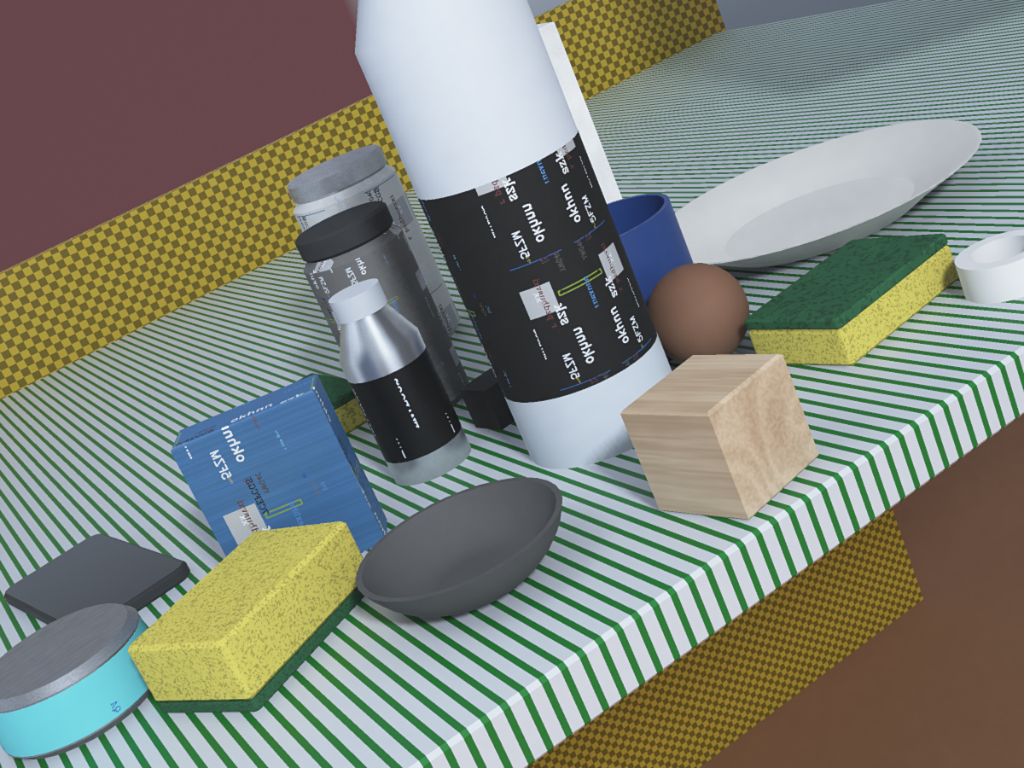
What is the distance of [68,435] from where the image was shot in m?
1.23

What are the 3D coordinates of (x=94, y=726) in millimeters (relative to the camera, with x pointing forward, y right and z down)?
(654, -194, 159)

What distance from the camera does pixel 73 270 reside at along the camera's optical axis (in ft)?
5.00

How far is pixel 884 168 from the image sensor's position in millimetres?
973

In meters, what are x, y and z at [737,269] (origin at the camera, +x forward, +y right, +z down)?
(0.921, 0.148, -0.075)

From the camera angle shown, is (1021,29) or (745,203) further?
(1021,29)

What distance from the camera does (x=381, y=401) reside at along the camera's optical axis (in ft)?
2.55

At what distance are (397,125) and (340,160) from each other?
34.4cm

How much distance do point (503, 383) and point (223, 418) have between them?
0.479 ft

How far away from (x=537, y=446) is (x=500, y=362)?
5.1cm

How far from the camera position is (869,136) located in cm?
100.8

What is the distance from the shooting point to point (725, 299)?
756mm

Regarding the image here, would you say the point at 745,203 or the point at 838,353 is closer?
the point at 838,353

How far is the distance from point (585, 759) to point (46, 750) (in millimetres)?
1334

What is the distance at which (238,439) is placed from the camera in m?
0.71

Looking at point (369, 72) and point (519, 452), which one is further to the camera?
point (519, 452)

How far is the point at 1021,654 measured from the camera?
6.378 feet
